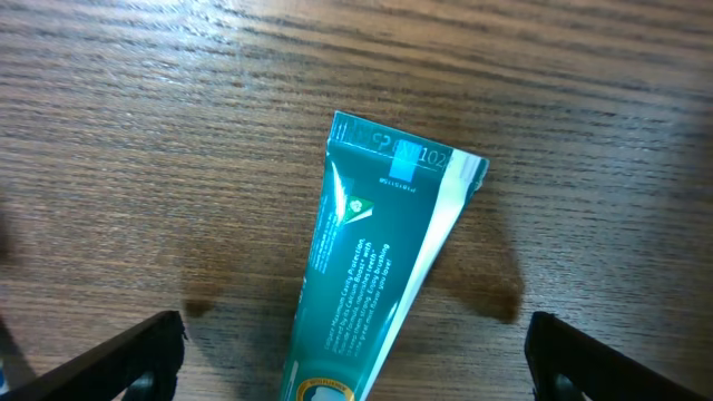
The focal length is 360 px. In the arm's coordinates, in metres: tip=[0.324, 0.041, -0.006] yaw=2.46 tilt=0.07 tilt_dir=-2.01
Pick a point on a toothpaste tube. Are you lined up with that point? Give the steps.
Toothpaste tube: at (372, 279)
Going straight down, the gripper lands at: (353, 329)
Error right in the picture ≈ 0.004 m
Error up in the picture ≈ 0.022 m
Picture right, in the arm's axes = (cos(yaw), sin(yaw)) = (cos(2.46), sin(2.46)) = (-0.777, 0.630)
Picture up, in the arm's axes = (-sin(yaw), cos(yaw)) = (-0.630, -0.777)
Move = error right × picture right + error up × picture up = 0.004 × (-0.777, 0.630) + 0.022 × (-0.630, -0.777) = (-0.017, -0.015) m
Goal = tip + move = (0.324, 0.041) + (-0.017, -0.015) = (0.307, 0.026) m
Distance to move = √((-0.017)² + (-0.015)²) = 0.023 m
Lined up (within 0.02 m)? 0.023 ≥ 0.02, so no
